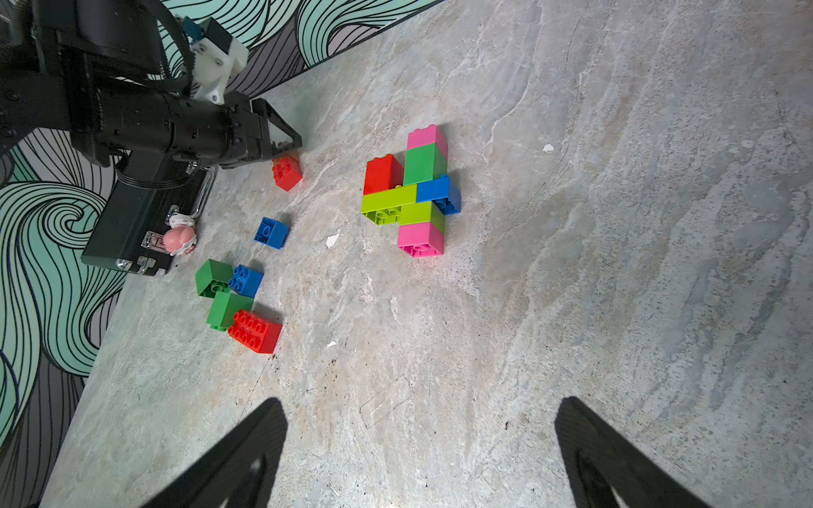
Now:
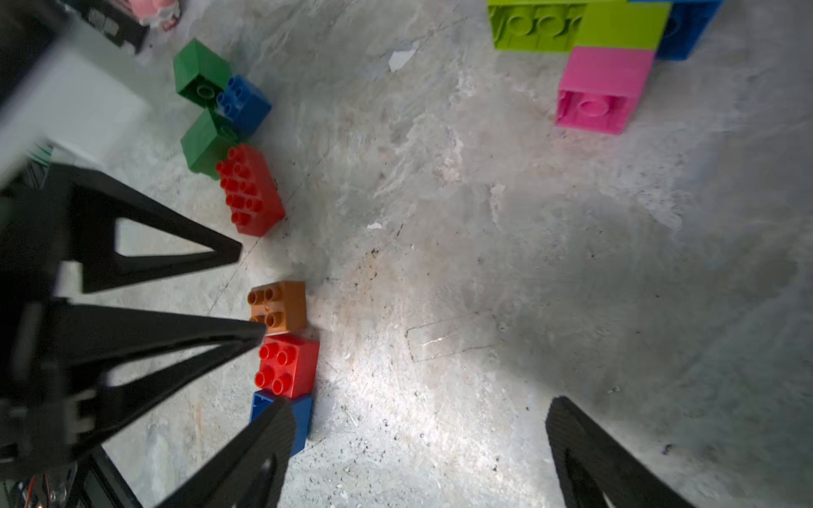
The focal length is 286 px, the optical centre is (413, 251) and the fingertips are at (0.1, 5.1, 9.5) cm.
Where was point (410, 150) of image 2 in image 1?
[344, 291]
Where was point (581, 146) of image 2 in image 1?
[427, 265]
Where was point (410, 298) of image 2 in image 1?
[358, 384]
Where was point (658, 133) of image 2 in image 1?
[458, 249]
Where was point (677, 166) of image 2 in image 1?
[470, 263]
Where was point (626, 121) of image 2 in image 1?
[440, 248]
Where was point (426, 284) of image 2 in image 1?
[366, 371]
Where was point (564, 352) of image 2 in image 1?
[445, 386]
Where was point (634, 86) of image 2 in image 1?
[426, 238]
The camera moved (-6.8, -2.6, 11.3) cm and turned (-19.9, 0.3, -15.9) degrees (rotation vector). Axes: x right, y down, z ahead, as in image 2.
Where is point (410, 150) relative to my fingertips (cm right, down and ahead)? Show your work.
Match in image 1: (344, 291)
Lens distortion: small
Corrected for the turn = (344, 291) rotated by (19.9, -0.3, 15.9) degrees = (346, 170)
Disparity in x = 346 - 410 = -64 px
Pixels from centre = 346 - 413 = -67 px
Depth = (focal length · move right - pixels from centre · move ahead) / disparity = (286 · (-6.8) - (-67) · 11.3) / (-64) = (-1944.8 - (-757.1)) / (-64) = -1187.7 / (-64) = 18.6 cm
Right of the camera ≈ -0.2 cm
Down from the camera ≈ -6.1 cm
Offset = (right, down, depth) - fingertips = (-0.2, -6.1, 18.6) - (0.1, 5.1, 9.5) = (-0.3, -11.2, 9.1) cm
Would the fingertips close on that exact spot? no
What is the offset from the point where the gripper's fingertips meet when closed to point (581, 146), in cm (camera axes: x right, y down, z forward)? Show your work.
Match in image 1: (427, 265)
Lens distortion: small
Corrected for the turn = (427, 265) rotated by (19.9, -0.3, 15.9) degrees = (436, 168)
Disparity in x = 436 - 581 = -145 px
Pixels from centre = 436 - 413 = 23 px
Depth = (focal length · move right - pixels from centre · move ahead) / disparity = (286 · (-6.8) - 23 · 11.3) / (-145) = (-1944.8 - 259.9) / (-145) = -2204.7 / (-145) = 15.2 cm
Right of the camera ≈ 8.9 cm
Down from the camera ≈ -5.2 cm
Offset = (right, down, depth) - fingertips = (8.9, -5.2, 15.2) - (0.1, 5.1, 9.5) = (8.8, -10.3, 5.7) cm
Would the fingertips close on that exact spot? no
